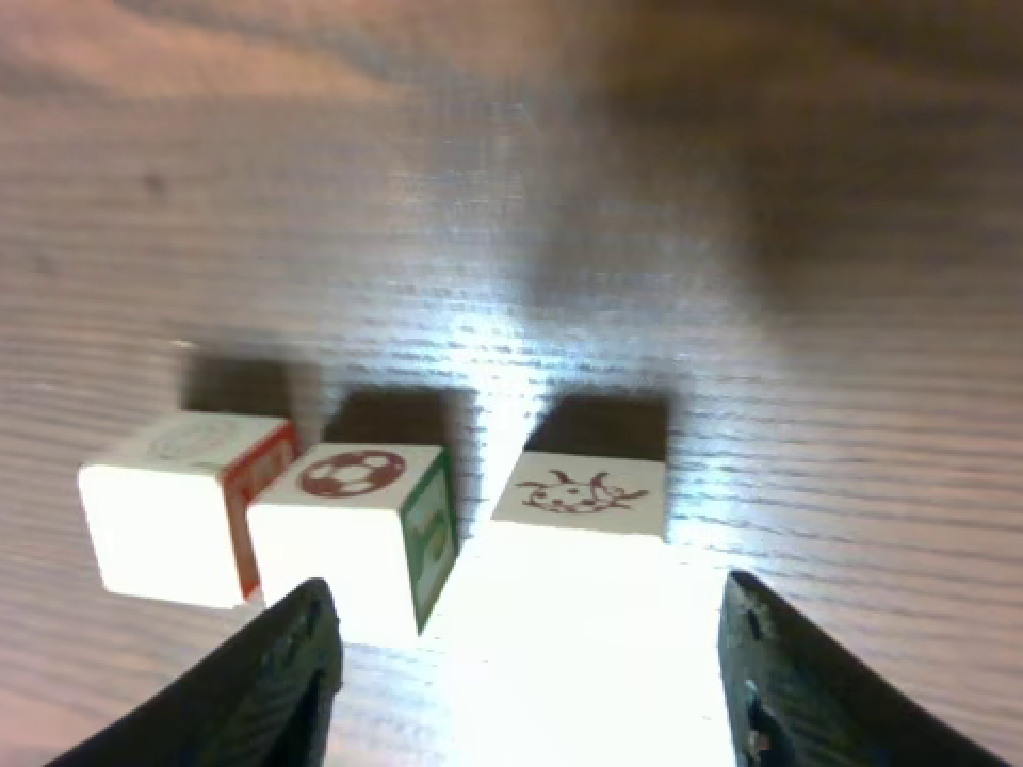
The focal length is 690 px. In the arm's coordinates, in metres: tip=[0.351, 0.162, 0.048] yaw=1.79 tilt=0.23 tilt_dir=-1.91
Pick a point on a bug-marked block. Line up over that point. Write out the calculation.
Bug-marked block: pixel (574, 495)
Going straight down, the gripper lands at: (549, 525)
Offset right in the image: about 0.003 m
Offset up in the image: about 0.000 m
Image right, in the arm's axes = (cos(yaw), sin(yaw)) = (cos(1.79), sin(1.79)) = (-0.217, 0.976)
Image up, in the arm's axes = (-sin(yaw), cos(yaw)) = (-0.976, -0.217)
Move = offset right * image right + offset up * image up = 0.003 * (-0.217, 0.976) + 0.000 * (-0.976, -0.217) = (-0.001, 0.003) m
Target = tip + move = (0.351, 0.162) + (-0.001, 0.003) = (0.350, 0.165) m
Distance to move = sqrt((-0.001)^2 + 0.003^2) = 0.003 m
Already lined up (within 0.02 m)? 0.003 < 0.02, so yes
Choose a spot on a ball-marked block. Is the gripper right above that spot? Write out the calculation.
Ball-marked block: pixel (352, 531)
Going straight down, the gripper lands at: (549, 525)
Offset right in the image: about -0.037 m
Offset up in the image: about -0.005 m
Image right, in the arm's axes = (cos(yaw), sin(yaw)) = (cos(1.79), sin(1.79)) = (-0.217, 0.976)
Image up, in the arm's axes = (-sin(yaw), cos(yaw)) = (-0.976, -0.217)
Move = offset right * image right + offset up * image up = -0.037 * (-0.217, 0.976) + (-0.005) * (-0.976, -0.217) = (0.013, -0.035) m
Target = tip + move = (0.351, 0.162) + (0.013, -0.035) = (0.364, 0.127) m
Distance to move = sqrt(0.013^2 + (-0.035)^2) = 0.037 m
Lined up (within 0.02 m)? 0.037 >= 0.02, so no
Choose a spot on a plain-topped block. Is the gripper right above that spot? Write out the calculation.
Plain-topped block: pixel (171, 523)
Going straight down, the gripper lands at: (549, 525)
Offset right in the image: about -0.076 m
Offset up in the image: about -0.008 m
Image right, in the arm's axes = (cos(yaw), sin(yaw)) = (cos(1.79), sin(1.79)) = (-0.217, 0.976)
Image up, in the arm's axes = (-sin(yaw), cos(yaw)) = (-0.976, -0.217)
Move = offset right * image right + offset up * image up = -0.076 * (-0.217, 0.976) + (-0.008) * (-0.976, -0.217) = (0.024, -0.072) m
Target = tip + move = (0.351, 0.162) + (0.024, -0.072) = (0.375, 0.090) m
Distance to move = sqrt(0.024^2 + (-0.072)^2) = 0.076 m
Lined up (within 0.02 m)? 0.076 >= 0.02, so no
